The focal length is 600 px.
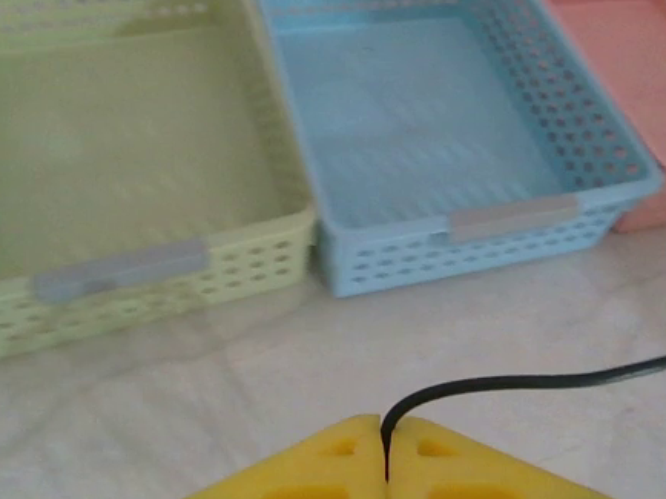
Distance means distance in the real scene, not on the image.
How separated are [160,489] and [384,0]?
16.46 inches

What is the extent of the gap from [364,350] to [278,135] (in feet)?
0.470

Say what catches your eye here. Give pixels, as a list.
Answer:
- black cable (637, 367)

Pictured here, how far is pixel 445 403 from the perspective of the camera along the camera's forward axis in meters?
0.349

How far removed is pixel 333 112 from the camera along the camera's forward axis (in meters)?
0.471

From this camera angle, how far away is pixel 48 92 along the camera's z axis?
465 mm

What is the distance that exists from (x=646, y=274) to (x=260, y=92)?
0.971ft

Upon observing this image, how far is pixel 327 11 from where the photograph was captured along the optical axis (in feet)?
1.692

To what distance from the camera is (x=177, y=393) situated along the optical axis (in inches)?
13.66

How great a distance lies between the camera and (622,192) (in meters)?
0.336

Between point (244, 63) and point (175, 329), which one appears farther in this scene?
point (244, 63)

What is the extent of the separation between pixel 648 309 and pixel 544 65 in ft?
0.635

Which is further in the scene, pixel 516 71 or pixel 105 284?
pixel 516 71

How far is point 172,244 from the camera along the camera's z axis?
30.2 cm

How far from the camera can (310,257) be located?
15.67 inches

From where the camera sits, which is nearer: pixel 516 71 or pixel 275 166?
pixel 275 166

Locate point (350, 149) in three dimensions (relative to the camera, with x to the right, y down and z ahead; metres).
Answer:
(0.014, -0.075, 0.450)

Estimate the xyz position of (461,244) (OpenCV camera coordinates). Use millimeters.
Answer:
(76, -3, 354)
